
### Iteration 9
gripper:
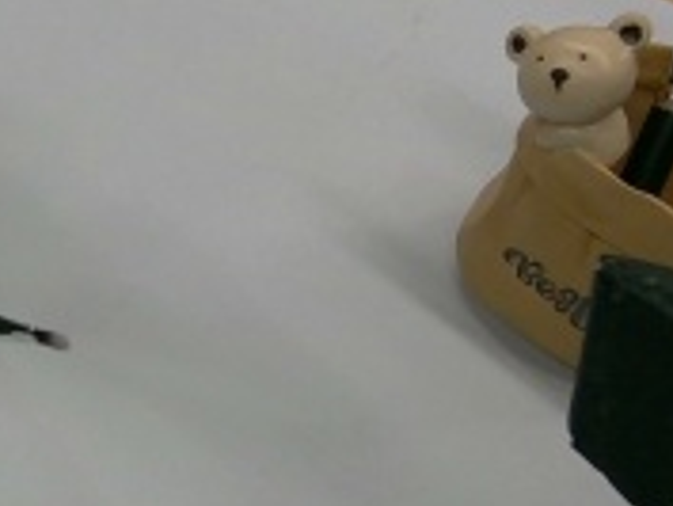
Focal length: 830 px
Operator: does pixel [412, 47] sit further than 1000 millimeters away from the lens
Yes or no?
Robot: No
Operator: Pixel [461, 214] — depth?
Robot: Around 321 millimeters.
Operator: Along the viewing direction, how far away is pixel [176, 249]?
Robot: Close to 295 millimeters.

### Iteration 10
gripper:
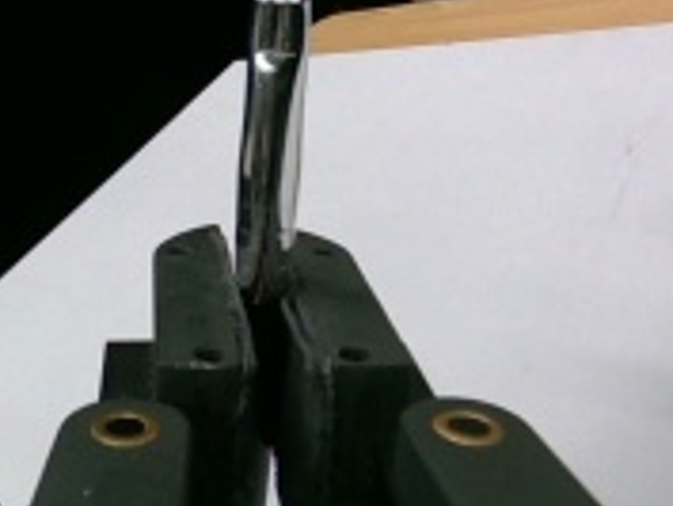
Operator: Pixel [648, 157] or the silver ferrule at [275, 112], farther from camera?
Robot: Pixel [648, 157] is further away.
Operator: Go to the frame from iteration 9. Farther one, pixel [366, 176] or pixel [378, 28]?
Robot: It's pixel [378, 28].

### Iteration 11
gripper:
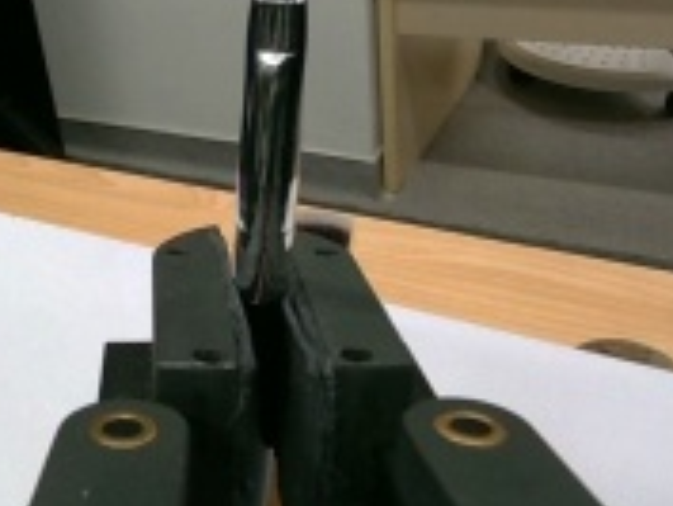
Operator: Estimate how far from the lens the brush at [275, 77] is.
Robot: 85 millimeters, roughly.
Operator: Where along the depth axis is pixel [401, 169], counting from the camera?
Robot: Somewhere near 1640 millimeters.
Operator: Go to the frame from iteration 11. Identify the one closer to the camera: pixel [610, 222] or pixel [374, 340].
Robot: Pixel [374, 340].
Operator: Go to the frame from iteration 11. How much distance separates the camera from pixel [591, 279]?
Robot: Close to 446 millimeters.

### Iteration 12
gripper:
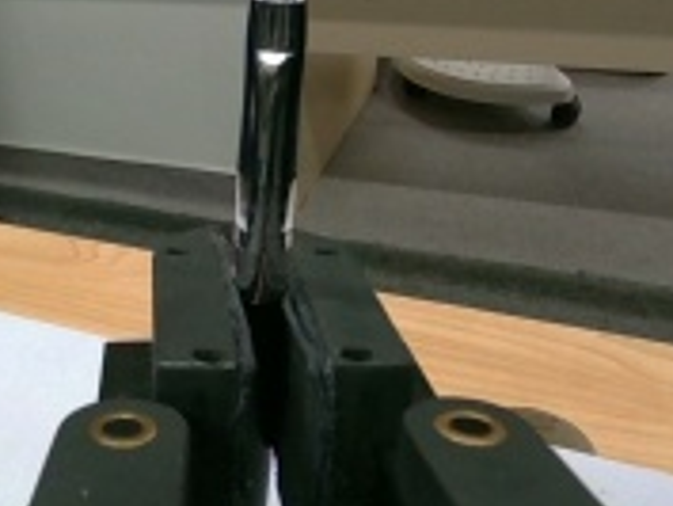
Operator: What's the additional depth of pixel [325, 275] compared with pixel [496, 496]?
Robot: 32 millimeters farther.
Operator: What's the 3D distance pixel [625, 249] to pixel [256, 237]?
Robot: ~1499 millimeters
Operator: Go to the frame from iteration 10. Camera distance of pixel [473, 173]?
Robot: Estimated at 406 millimeters.
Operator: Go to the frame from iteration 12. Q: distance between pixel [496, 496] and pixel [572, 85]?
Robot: 1869 millimeters or so.
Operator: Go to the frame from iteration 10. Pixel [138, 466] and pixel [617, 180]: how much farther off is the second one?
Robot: 296 millimeters farther.
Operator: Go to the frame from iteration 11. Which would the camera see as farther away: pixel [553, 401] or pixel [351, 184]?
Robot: Looks like pixel [351, 184].
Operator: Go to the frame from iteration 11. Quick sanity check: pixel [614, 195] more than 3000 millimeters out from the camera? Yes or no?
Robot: No
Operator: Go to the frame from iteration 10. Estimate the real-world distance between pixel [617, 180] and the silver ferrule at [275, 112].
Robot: My estimate is 298 millimeters.
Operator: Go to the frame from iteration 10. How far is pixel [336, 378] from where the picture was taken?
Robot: Approximately 78 millimeters.
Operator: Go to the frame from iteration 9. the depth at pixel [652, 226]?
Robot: That's 227 millimeters.
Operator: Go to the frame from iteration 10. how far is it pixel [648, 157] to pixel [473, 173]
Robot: The distance is about 75 millimeters.
